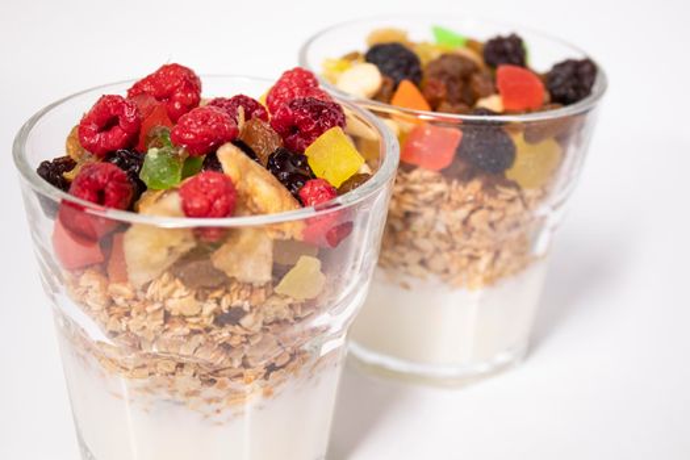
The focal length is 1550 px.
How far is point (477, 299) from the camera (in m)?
0.444
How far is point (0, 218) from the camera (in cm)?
50.7
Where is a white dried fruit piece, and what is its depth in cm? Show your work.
Location: (155, 241)
Endpoints: (136, 285), (176, 192)
Size in pixels = sqrt((176 - 136)**2 + (285 - 192)**2) = 101 px
Actual size ~ 2.2 cm
Depth = focal length * actual size / size in pixels = 1550 * 2.2 / 101 = 33.8 cm
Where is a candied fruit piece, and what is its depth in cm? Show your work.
Location: (431, 146)
Endpoints: (400, 155), (461, 137)
Size in pixels = sqrt((461 - 400)**2 + (155 - 137)**2) = 64 px
Actual size ~ 1.7 cm
Depth = focal length * actual size / size in pixels = 1550 * 1.7 / 64 = 41.2 cm
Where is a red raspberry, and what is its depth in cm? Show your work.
Location: (99, 193)
Endpoints: (74, 231), (117, 167)
Size in pixels = sqrt((117 - 74)**2 + (231 - 167)**2) = 77 px
Actual size ~ 1.7 cm
Depth = focal length * actual size / size in pixels = 1550 * 1.7 / 77 = 34.2 cm
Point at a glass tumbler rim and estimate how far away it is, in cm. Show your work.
Location: (188, 221)
Endpoints: (15, 166), (393, 176)
Size in pixels = sqrt((393 - 15)**2 + (176 - 166)**2) = 378 px
Actual size ~ 8.6 cm
Depth = focal length * actual size / size in pixels = 1550 * 8.6 / 378 = 35.3 cm
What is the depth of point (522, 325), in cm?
46.4
